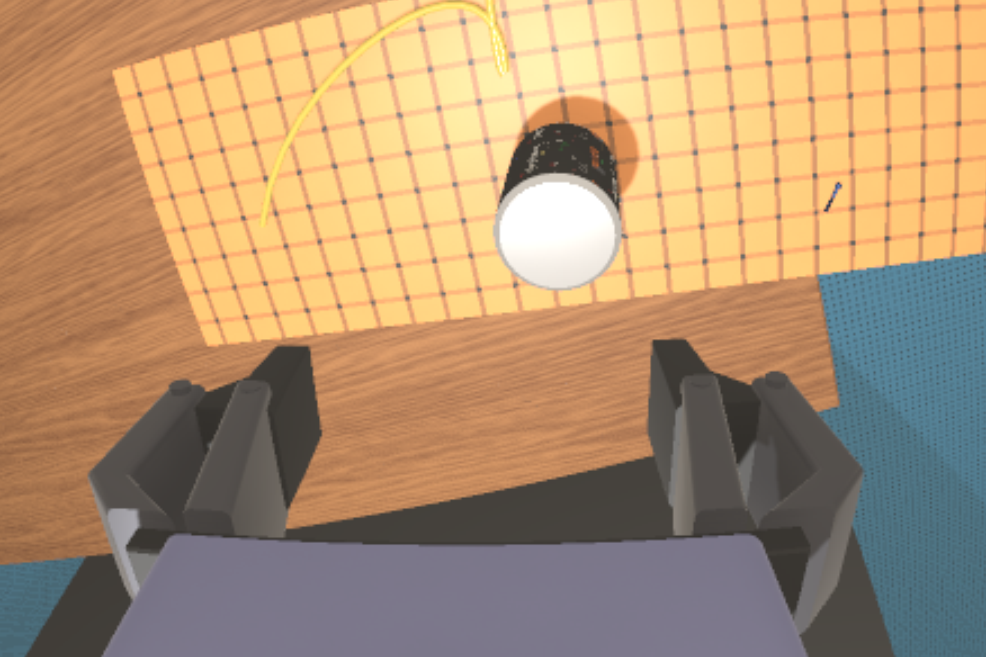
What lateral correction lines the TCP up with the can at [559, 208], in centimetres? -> That's 3.1 centimetres right.
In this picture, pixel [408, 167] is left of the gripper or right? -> Looks like left.
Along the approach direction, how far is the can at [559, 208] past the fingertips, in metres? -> 0.273 metres or so.
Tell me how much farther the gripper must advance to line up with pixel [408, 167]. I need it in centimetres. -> 39.3 centimetres in the pointing direction.
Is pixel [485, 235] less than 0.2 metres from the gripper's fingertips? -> Nope
